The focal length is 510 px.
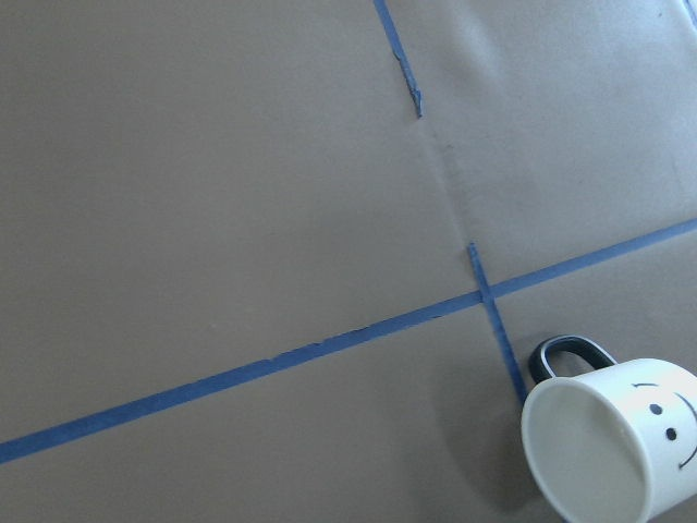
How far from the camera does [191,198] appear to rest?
31.7cm

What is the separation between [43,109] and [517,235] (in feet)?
1.111

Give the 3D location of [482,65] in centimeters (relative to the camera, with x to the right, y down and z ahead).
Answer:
(11.4, -16.7, 42.7)

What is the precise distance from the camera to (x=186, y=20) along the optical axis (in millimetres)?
345

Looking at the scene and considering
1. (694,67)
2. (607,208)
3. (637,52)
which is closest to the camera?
(607,208)

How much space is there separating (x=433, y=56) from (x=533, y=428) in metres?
0.298

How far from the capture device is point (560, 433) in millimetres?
353

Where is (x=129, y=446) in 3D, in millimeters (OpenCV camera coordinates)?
(-119, 99, 274)

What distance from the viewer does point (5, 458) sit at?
25.5 centimetres

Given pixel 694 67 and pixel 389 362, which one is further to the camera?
pixel 694 67

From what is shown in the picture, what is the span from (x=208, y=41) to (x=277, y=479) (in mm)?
288

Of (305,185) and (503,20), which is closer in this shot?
(305,185)

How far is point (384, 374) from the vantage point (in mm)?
336

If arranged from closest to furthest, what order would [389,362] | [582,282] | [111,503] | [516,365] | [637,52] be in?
[111,503] → [389,362] → [516,365] → [582,282] → [637,52]

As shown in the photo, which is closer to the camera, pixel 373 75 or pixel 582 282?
pixel 373 75

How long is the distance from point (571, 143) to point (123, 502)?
1.424 feet

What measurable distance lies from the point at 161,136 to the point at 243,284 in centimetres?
10.8

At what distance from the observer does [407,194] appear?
1.229ft

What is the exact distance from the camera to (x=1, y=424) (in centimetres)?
25.5

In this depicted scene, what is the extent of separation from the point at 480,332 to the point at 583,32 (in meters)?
0.331

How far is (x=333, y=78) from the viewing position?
0.375 metres

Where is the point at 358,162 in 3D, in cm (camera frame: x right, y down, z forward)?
(0.7, -7.3, 36.5)

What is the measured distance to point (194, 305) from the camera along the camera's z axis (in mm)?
303
